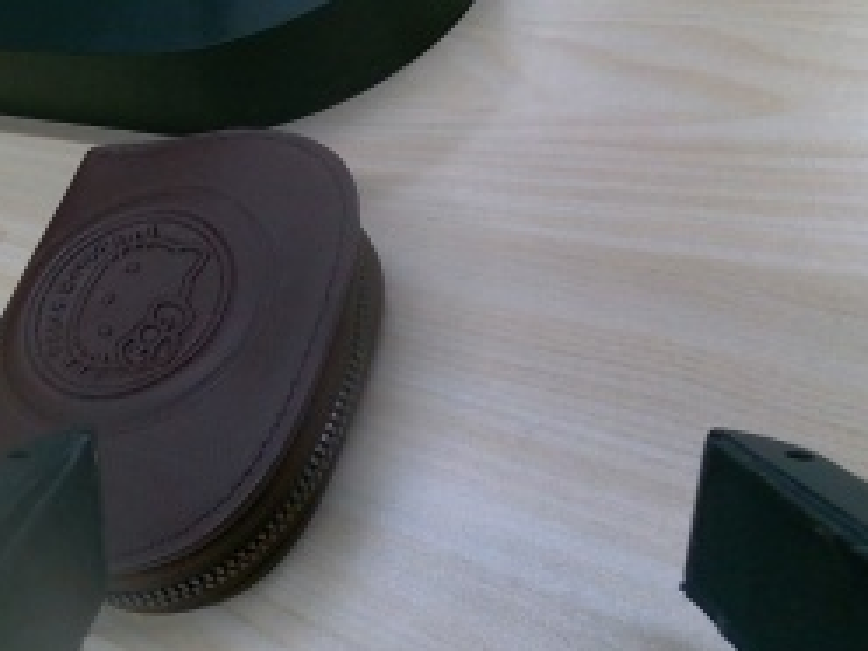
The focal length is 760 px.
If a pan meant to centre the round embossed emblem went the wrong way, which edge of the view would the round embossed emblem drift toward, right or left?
left
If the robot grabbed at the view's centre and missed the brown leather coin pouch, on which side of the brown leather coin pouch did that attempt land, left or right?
right
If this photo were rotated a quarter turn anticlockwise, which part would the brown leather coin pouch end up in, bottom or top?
bottom
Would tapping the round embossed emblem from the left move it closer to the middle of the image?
yes
